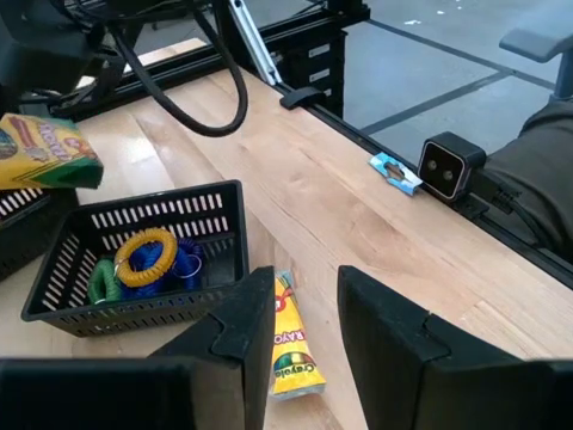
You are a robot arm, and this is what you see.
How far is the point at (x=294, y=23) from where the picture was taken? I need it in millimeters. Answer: 699 millimeters.
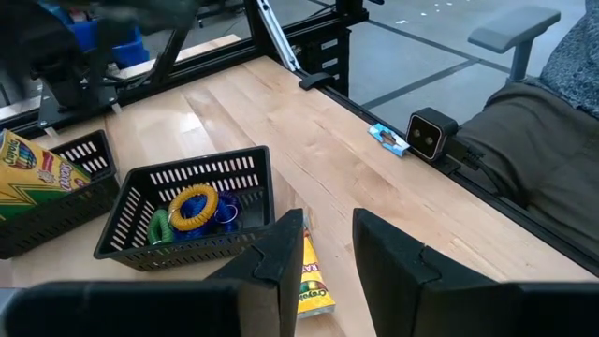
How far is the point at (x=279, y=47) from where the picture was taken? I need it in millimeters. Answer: 588 millimeters.
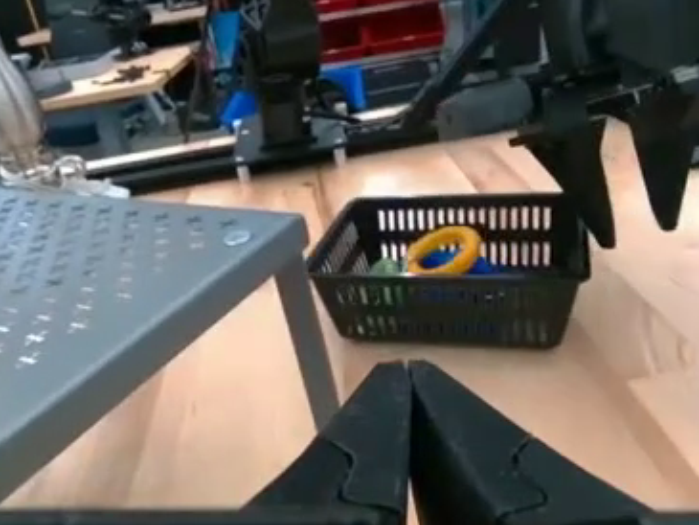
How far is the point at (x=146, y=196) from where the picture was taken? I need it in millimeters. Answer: 695 millimeters.
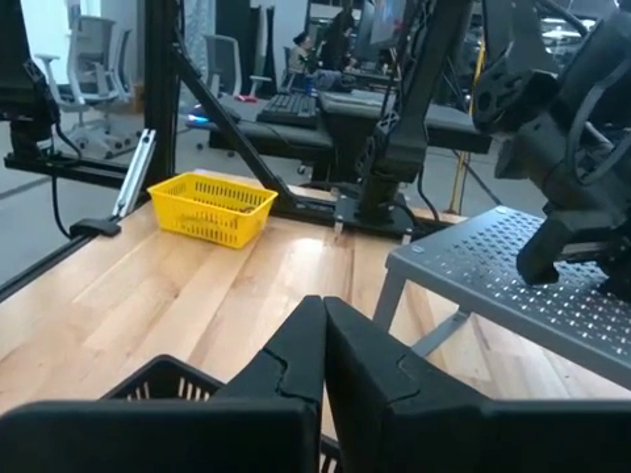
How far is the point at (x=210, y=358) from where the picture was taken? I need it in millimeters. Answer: 369 millimeters.
